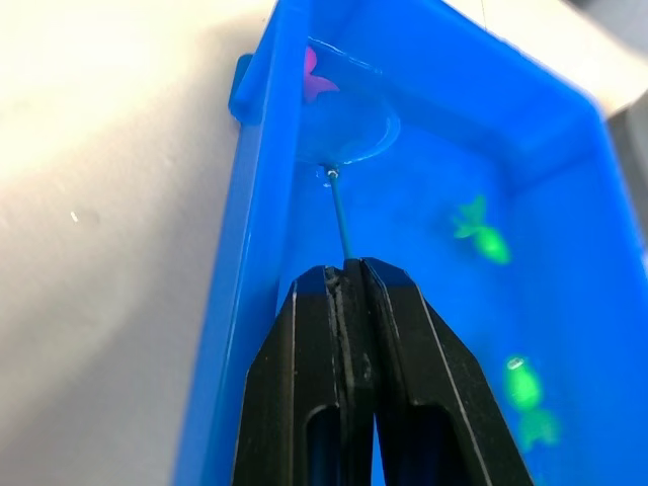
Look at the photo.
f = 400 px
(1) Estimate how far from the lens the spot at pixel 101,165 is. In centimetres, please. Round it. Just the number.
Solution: 16
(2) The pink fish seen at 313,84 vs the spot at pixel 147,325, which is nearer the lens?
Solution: spot at pixel 147,325
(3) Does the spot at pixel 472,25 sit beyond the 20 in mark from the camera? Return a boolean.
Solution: False
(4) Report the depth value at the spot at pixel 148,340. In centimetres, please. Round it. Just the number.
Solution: 14
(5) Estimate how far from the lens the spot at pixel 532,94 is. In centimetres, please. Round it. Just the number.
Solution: 23
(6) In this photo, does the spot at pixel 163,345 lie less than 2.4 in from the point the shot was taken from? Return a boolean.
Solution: False
